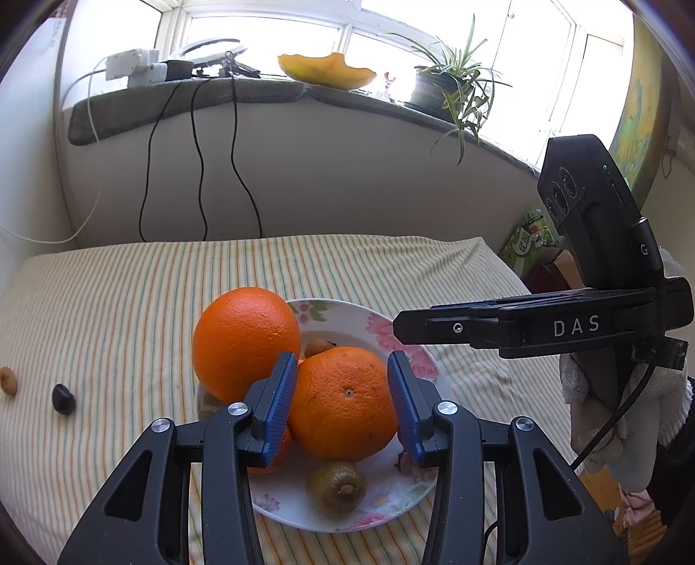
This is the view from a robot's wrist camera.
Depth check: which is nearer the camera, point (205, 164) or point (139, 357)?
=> point (139, 357)
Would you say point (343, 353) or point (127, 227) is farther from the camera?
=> point (127, 227)
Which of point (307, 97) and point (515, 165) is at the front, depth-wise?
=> point (307, 97)
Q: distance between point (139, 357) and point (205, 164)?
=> roughly 31.0 cm
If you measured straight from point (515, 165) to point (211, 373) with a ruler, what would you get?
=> roughly 76.9 cm
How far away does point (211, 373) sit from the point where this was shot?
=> roughly 12.3 cm
